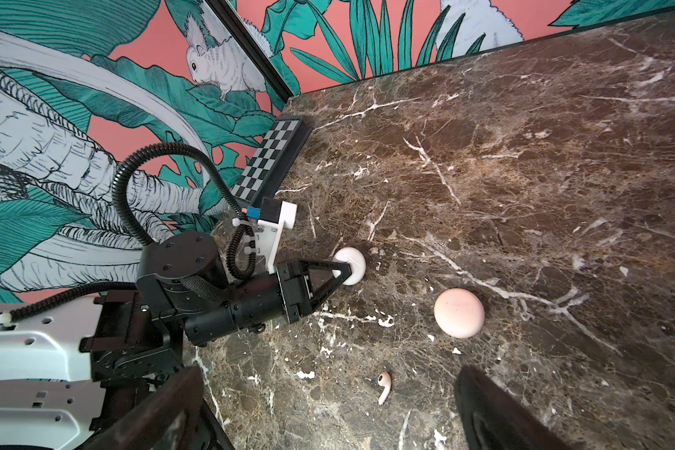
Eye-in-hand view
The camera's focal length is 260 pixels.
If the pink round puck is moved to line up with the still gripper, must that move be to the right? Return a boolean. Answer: false
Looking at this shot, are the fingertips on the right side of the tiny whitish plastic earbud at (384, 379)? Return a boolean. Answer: false
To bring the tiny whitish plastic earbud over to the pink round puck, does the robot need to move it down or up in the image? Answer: up
